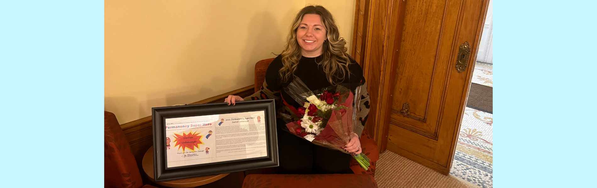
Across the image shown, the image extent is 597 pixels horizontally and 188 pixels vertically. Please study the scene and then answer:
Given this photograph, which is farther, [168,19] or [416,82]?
[416,82]

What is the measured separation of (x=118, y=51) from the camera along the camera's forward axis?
1462 millimetres

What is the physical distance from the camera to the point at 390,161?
259 centimetres

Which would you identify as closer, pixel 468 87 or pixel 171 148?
pixel 171 148

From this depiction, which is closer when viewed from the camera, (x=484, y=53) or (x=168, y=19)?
(x=168, y=19)

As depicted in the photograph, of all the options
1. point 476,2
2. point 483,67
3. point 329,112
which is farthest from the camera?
point 483,67

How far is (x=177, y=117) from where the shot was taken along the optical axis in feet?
4.91

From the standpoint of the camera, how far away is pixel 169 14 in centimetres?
163

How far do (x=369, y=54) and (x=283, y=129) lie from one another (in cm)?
97

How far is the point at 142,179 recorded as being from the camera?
1759 mm

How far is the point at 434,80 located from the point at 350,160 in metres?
1.02

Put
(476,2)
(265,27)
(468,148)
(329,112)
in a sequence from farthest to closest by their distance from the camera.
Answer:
(468,148) → (265,27) → (476,2) → (329,112)

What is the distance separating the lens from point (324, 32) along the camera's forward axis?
5.93ft

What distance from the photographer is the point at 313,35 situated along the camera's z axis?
178 cm

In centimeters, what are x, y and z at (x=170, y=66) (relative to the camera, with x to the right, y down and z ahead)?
(-77, -17, 173)

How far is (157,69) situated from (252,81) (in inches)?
31.2

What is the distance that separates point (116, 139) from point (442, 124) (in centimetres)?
222

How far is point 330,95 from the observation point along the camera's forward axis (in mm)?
1427

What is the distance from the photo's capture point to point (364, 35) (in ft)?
7.44

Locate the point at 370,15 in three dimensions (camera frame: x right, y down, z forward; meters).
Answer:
(0.54, -0.60, 2.15)

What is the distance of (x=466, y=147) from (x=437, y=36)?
1398mm

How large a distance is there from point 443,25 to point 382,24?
41 cm

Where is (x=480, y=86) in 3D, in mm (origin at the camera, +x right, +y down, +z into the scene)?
(2954, -120, 4637)
